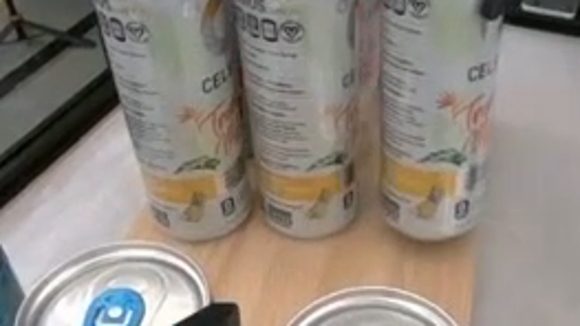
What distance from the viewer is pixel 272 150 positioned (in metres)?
0.361

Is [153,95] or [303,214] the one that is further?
[303,214]

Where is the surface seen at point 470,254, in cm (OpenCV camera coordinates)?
(9.9, 5.0, 37.8)

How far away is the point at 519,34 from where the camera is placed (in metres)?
0.645

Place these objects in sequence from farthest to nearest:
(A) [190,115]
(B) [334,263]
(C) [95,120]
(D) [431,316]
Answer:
(C) [95,120] → (B) [334,263] → (A) [190,115] → (D) [431,316]

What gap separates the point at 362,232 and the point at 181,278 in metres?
0.205

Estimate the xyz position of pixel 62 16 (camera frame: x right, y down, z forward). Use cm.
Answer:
(-74.3, -48.2, 250.2)

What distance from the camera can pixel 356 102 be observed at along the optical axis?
1.137 ft

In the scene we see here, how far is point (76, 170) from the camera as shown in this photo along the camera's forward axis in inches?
20.76

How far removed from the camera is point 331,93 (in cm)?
33.4

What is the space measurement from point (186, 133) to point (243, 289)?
0.085m

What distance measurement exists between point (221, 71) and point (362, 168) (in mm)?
115

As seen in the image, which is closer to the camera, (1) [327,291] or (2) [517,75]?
(1) [327,291]

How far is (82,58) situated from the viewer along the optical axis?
2.284 meters

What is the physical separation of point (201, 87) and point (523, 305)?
0.223 metres

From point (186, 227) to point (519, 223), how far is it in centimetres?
21.6

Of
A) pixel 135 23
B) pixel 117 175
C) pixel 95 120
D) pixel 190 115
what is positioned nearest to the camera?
pixel 135 23

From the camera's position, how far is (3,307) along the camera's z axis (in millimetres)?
218

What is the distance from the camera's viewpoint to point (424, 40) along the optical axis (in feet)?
0.992

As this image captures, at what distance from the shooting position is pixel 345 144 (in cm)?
35.7

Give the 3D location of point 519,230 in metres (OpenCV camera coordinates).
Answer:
(0.150, 0.044, 0.452)
